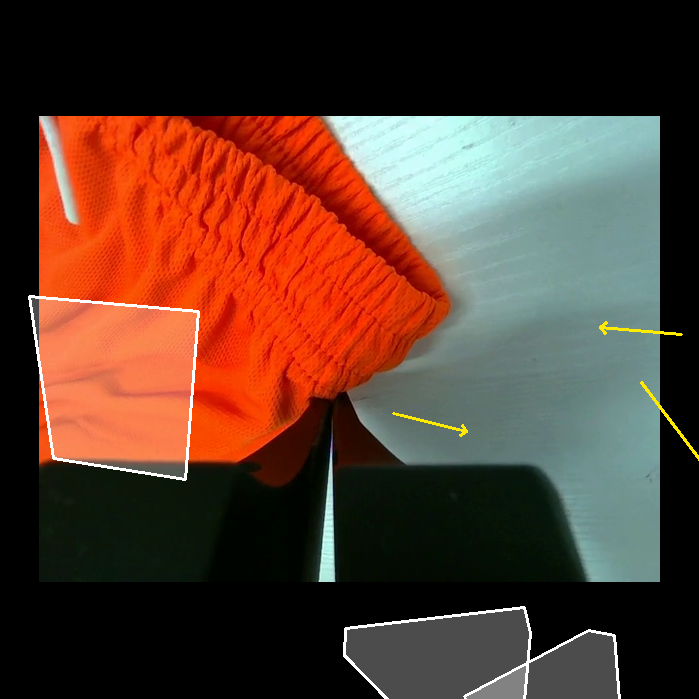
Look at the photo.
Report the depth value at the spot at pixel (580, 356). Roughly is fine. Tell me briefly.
It's 14 centimetres away.

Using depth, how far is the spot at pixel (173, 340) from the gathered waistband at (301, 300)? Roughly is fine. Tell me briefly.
About 6 centimetres.

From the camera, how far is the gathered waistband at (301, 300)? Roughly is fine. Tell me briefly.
13 centimetres from the camera.

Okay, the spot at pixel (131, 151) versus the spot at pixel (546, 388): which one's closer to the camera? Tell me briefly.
Going with the spot at pixel (131, 151).

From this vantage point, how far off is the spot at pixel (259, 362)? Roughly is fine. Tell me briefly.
Looks like 14 centimetres.

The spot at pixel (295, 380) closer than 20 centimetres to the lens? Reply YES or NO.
YES

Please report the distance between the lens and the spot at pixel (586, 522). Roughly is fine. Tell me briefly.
It's roughly 17 centimetres from the lens.

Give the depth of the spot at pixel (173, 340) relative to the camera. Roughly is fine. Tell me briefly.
It's 15 centimetres away.

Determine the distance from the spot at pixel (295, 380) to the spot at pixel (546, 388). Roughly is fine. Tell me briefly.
I get 10 centimetres.

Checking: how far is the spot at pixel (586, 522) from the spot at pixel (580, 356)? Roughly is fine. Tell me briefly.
approx 9 centimetres

